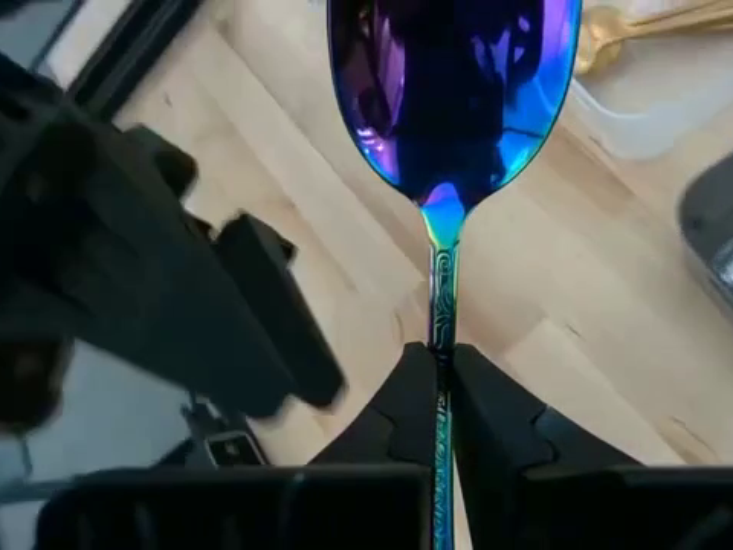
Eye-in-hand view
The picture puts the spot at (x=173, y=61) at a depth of 56 centimetres.
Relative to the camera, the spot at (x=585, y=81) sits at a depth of 33 centimetres.
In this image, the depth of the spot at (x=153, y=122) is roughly 55 centimetres.
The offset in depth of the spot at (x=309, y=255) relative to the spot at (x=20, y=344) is 25 centimetres.
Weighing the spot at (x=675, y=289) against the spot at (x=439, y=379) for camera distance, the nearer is the spot at (x=439, y=379).
